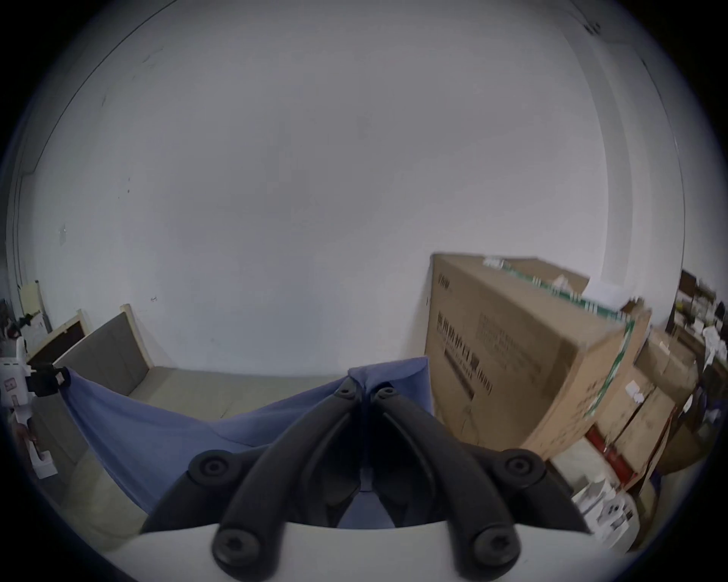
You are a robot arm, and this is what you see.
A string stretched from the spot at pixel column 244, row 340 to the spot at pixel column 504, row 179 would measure 50.4 in.
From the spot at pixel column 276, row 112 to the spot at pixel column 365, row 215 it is 20.0 in.
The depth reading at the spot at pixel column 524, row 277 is 20.1 in.
